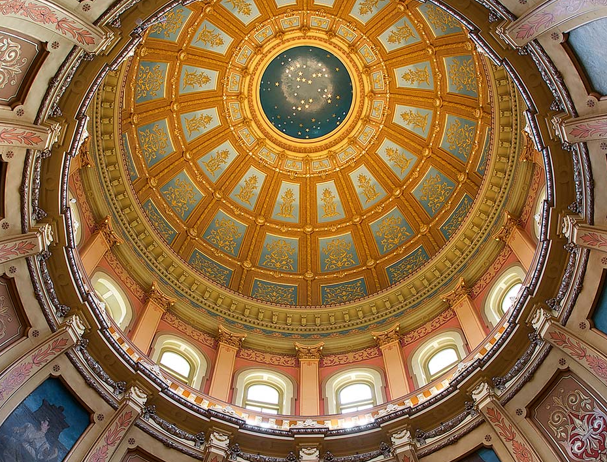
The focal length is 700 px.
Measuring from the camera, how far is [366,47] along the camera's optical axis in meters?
32.8

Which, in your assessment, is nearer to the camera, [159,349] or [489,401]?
[489,401]

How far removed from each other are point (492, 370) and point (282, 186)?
16.3m

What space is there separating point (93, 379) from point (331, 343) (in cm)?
1064

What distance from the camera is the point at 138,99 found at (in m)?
30.1

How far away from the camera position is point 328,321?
29.8m

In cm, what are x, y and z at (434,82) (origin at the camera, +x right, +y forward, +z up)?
(578, 3169, 653)

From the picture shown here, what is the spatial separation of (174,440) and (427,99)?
1893 centimetres

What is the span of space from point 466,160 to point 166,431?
17.1m

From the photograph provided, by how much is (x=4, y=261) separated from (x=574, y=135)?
1570cm

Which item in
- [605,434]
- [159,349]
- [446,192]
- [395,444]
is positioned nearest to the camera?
[605,434]

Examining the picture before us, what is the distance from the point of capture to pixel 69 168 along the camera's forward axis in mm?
21491

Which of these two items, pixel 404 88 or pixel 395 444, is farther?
pixel 404 88

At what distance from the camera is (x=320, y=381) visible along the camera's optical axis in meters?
26.9

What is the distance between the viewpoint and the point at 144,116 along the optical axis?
3042 centimetres

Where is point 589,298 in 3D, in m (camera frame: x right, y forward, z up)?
(8.06, 19.77, -1.92)

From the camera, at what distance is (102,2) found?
57.6 feet

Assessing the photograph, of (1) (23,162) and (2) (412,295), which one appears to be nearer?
(1) (23,162)

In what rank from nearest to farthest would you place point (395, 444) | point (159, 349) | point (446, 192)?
point (395, 444), point (159, 349), point (446, 192)

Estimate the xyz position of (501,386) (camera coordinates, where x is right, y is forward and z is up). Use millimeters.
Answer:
(5988, 20996, -4695)

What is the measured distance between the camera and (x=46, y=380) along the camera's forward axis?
19.9 meters

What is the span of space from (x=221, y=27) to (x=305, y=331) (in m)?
13.9

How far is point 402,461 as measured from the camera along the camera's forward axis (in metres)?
21.4
